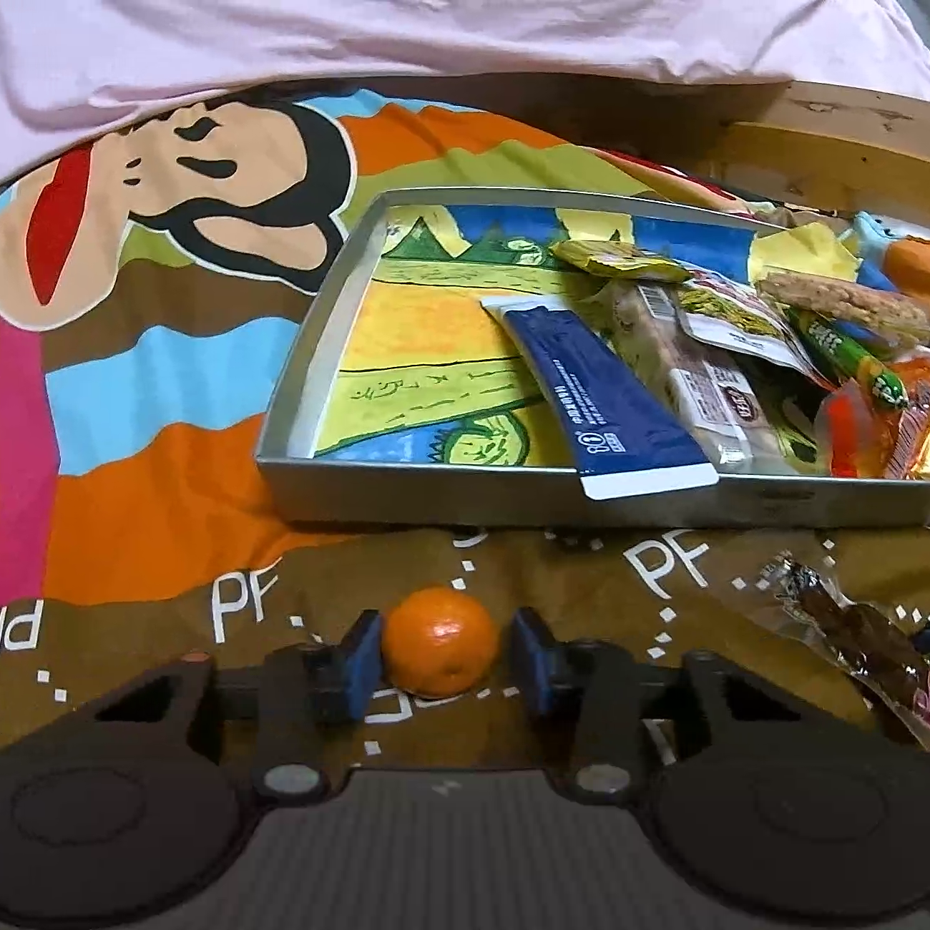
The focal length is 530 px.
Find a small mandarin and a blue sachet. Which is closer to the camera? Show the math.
Small mandarin: at (440, 640), depth ≈ 13.3 cm
Blue sachet: at (616, 408), depth ≈ 18.1 cm
Comparison: 13.3 < 18.1
Closer to the camera: small mandarin
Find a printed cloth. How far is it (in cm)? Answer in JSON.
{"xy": [122, 501], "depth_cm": 19.4}
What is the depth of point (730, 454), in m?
0.16
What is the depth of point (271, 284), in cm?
27.3
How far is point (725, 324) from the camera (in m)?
0.20
